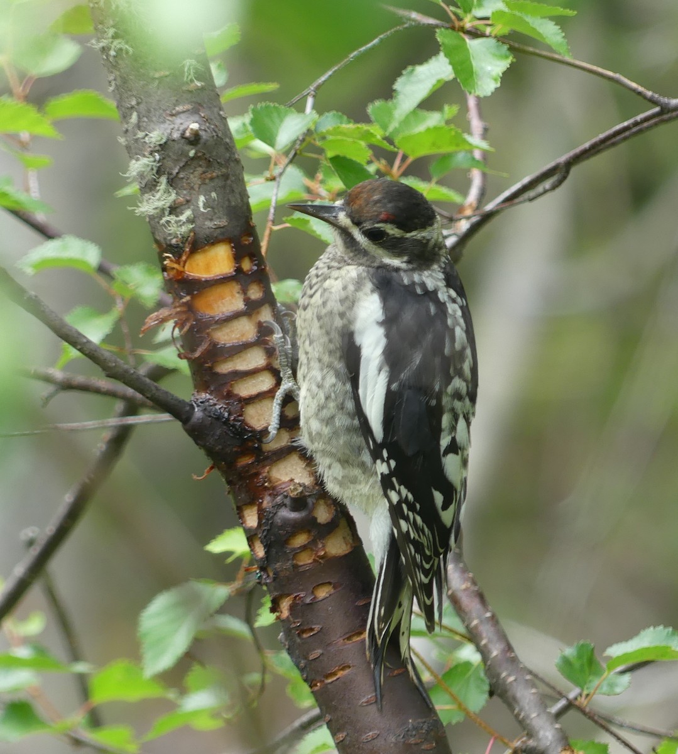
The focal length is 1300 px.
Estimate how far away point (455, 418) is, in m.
0.471
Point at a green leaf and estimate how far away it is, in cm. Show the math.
Position in the image: (176, 622)
Edges: (143, 668), (210, 583)
Apparent size = √((210 - 143)² + (668 - 583)²) = 108 px
Actual size ≈ 3.3 cm
Distance from the camera = focal length · actual size / apparent size = 1300 · 3.3 / 108 = 39.7 cm
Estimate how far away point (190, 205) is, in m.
0.408
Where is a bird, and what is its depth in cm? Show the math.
Position in the image: (390, 396)
Edges: (375, 181), (428, 702)
Apparent size = √((428 - 375)² + (702 - 181)²) = 524 px
Actual size ≈ 19.1 cm
Distance from the camera = focal length · actual size / apparent size = 1300 · 19.1 / 524 = 47.4 cm
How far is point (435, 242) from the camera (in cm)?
51.8
